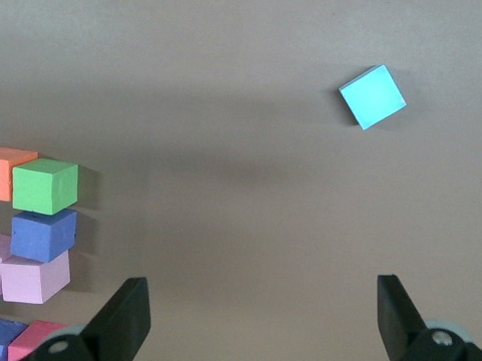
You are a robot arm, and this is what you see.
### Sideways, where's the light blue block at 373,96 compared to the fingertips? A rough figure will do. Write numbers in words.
right: twelve centimetres

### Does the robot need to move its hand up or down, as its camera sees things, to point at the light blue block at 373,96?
up

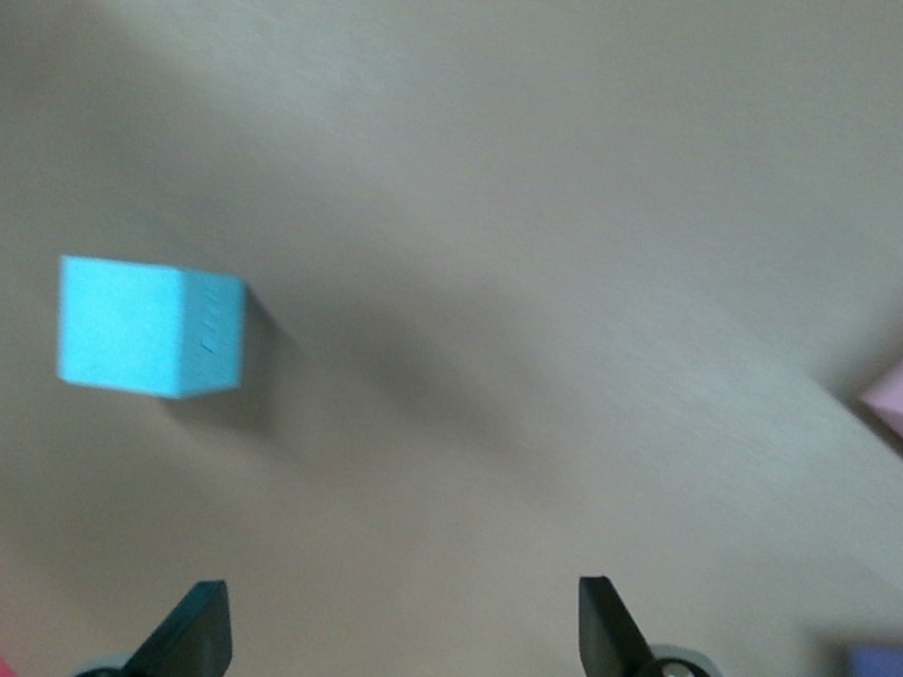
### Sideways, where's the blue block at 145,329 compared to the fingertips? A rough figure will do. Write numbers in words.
left: twelve centimetres

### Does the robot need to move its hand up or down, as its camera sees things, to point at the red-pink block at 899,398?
up

